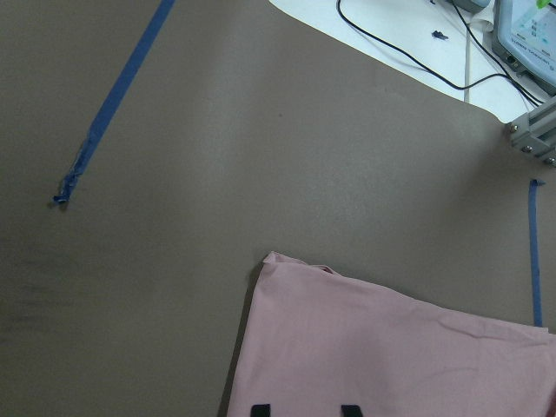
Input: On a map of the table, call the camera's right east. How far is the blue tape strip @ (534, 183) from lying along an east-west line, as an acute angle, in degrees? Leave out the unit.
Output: 74
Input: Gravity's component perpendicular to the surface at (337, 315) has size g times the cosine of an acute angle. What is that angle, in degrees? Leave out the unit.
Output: 1
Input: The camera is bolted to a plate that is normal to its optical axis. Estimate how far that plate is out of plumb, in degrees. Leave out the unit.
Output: 60
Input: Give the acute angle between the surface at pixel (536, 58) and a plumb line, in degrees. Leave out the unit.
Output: 89
